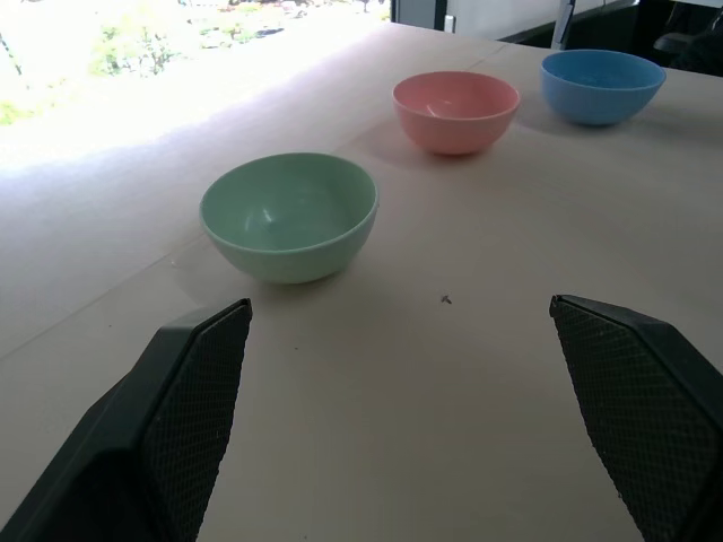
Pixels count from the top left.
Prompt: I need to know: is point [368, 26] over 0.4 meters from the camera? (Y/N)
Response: Y

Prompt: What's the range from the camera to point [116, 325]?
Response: Roughly 30.7 centimeters

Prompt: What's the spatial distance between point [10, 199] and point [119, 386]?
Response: Roughly 50.0 centimeters

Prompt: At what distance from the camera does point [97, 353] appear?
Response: Roughly 29.0 centimeters

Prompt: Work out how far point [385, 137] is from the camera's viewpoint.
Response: Roughly 50.3 centimeters

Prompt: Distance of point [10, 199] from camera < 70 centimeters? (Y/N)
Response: Y

